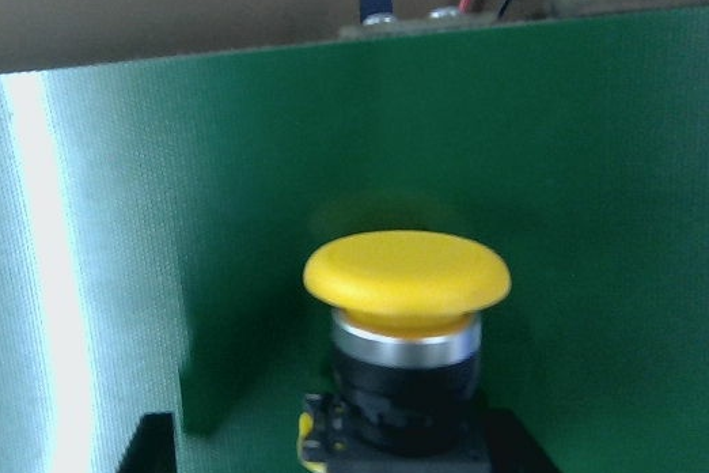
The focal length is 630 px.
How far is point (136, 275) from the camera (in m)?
0.15
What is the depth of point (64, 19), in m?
0.21
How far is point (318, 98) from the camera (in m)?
0.14
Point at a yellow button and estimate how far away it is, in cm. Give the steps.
Location: (400, 283)
Endpoints: (304, 283), (510, 283)
Size in the image = 510 - 304 = 206 px
Real size ≈ 4.2 cm
Distance = focal length · real size / size in the image = 630 · 4.2 / 206 = 12.8 cm
